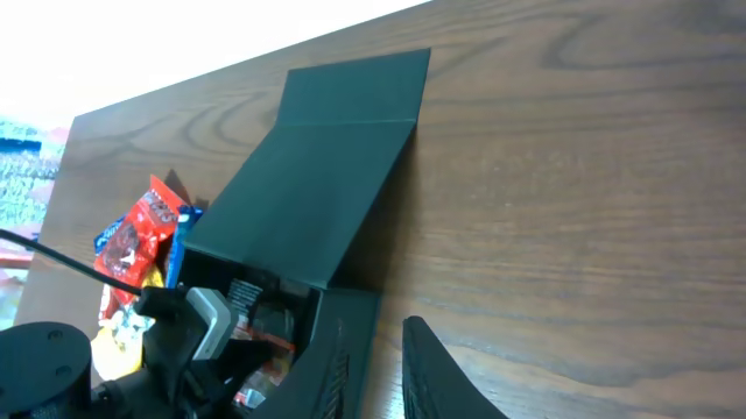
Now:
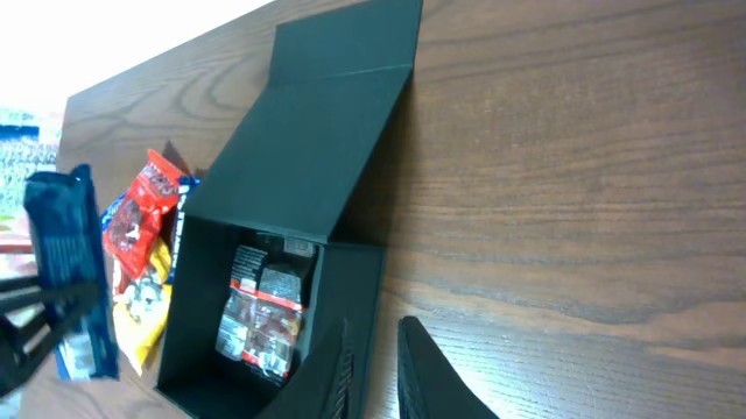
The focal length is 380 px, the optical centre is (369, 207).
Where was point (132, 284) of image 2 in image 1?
[120, 310]
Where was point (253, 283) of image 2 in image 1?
[246, 319]
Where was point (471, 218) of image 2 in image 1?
[465, 270]
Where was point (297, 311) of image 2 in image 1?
[289, 350]
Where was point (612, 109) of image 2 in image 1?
[600, 179]
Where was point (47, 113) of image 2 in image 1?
[51, 129]
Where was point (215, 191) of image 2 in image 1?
[217, 225]
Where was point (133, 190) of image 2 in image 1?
[132, 215]
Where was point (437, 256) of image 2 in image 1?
[430, 305]
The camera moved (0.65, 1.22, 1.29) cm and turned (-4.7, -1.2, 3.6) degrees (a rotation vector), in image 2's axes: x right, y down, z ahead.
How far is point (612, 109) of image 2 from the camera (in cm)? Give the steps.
Match in image 1: (600, 179)
Lens distortion: small
With the camera's turn undone = (600, 179) rotated by (4.7, 1.2, -3.6) degrees = (610, 132)
Disparity in y = 132 - 109 = 23 px
Pixels from centre = 132 - 207 = -75 px
Depth = (focal length * move down - pixels from centre * move ahead) / disparity = (380 * 1.22 - (-75) * 1.29) / 23 = (463.6 - (-96.75)) / 23 = 560.35 / 23 = 24.4 cm
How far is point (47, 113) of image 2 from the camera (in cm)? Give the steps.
Match in image 1: (51, 129)
Lens distortion: small
With the camera's turn undone = (51, 129) rotated by (4.7, 1.2, -3.6) degrees = (54, 118)
Disparity in x = 54 - 47 = 7 px, too small to triangulate
Depth ~ 104.0 cm
